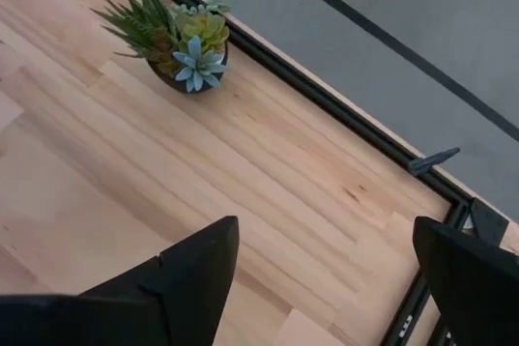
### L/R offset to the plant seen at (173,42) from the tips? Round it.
Around 15cm to the left.

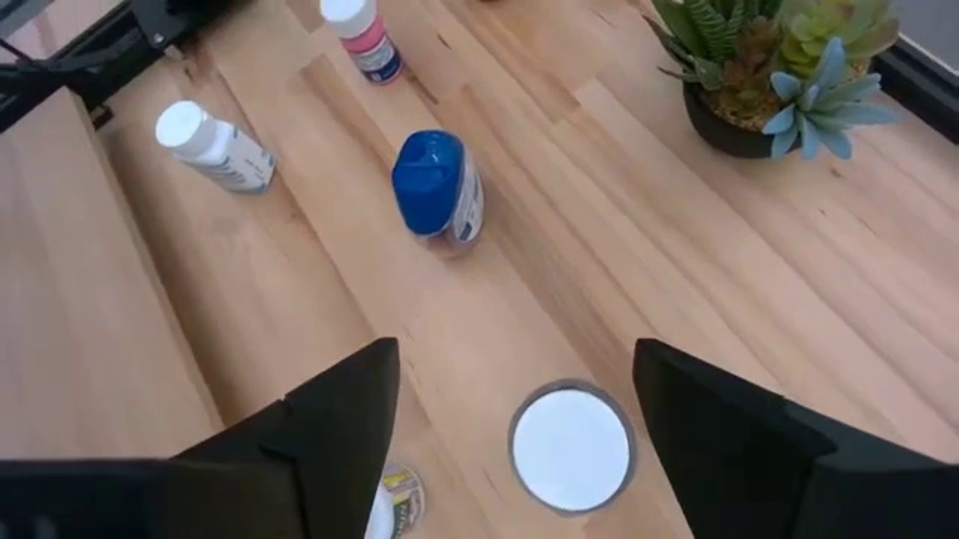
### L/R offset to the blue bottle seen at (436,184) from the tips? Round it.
Around 3cm to the left.

